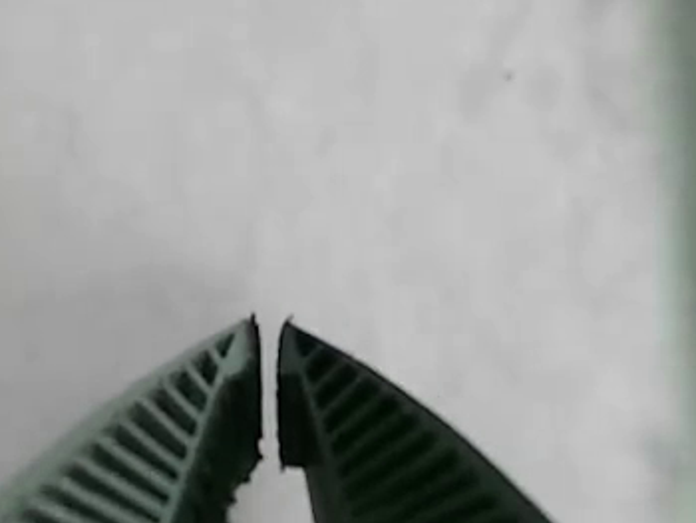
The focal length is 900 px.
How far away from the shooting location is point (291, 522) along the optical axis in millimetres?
182

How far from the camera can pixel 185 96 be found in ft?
0.626

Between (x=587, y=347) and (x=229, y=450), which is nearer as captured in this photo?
(x=229, y=450)

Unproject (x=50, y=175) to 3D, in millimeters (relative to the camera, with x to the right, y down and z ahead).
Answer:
(-64, -18, 189)

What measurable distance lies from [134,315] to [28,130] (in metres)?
0.047

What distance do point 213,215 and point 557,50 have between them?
0.081 metres

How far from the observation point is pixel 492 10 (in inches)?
7.55

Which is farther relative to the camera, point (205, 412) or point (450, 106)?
point (450, 106)

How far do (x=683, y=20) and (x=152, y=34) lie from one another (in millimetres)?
114

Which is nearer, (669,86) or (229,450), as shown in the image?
(229,450)

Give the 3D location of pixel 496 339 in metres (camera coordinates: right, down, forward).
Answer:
(0.030, 0.015, 0.186)

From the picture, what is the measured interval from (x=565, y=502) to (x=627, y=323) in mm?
37

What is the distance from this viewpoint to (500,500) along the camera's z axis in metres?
0.100

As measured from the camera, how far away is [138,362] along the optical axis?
0.185 meters

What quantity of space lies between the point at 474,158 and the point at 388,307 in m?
0.036

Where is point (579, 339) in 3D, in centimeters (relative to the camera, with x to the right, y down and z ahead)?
(4.6, 1.5, 18.6)

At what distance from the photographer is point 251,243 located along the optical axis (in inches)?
7.40

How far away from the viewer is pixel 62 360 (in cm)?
18.5

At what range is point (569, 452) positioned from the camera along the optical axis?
0.598 feet

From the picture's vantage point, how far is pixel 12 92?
0.627 ft

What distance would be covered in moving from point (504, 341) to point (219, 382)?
8.3cm
